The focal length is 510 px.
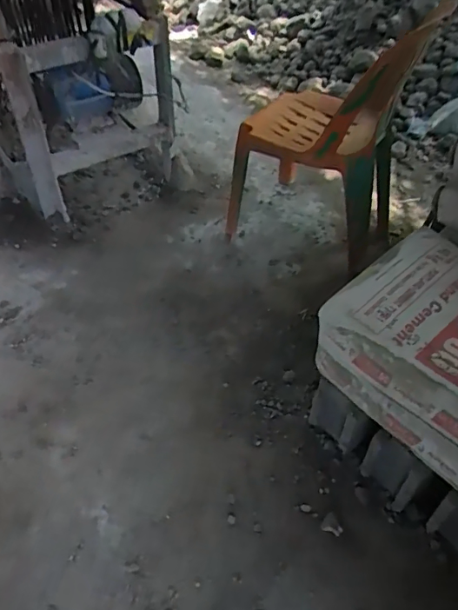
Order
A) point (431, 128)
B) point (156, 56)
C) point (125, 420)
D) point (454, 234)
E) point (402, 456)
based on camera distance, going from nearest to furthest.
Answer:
point (402, 456) < point (454, 234) < point (125, 420) < point (156, 56) < point (431, 128)

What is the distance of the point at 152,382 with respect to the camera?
53.86 inches

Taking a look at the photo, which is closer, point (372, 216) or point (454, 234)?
point (454, 234)

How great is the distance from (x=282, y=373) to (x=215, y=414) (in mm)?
233

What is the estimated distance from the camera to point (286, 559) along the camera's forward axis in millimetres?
1081

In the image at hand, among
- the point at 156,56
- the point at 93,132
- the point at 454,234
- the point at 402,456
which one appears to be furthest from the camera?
the point at 93,132

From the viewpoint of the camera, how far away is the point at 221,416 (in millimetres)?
1294

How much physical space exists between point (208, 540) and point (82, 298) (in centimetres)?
85.6

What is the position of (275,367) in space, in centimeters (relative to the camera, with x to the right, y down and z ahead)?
(13.1, 17.4, 142.7)

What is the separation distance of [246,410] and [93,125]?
1132 millimetres

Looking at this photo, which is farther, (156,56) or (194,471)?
(156,56)

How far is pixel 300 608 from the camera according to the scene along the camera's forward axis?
3.363ft

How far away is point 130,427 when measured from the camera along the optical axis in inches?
50.18

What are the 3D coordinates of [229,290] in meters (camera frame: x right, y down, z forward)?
(0.000, -0.046, 1.626)

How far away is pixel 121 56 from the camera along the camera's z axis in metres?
1.64

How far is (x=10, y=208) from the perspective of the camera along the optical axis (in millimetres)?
1922

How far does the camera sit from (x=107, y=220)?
74.68 inches

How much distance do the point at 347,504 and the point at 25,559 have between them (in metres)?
0.70

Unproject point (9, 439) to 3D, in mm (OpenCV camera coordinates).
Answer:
(-537, 329, 1258)

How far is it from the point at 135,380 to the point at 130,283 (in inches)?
16.20

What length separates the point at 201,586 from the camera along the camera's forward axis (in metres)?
1.03

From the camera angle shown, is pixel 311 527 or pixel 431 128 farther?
pixel 431 128

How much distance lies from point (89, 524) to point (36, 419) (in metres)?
0.32
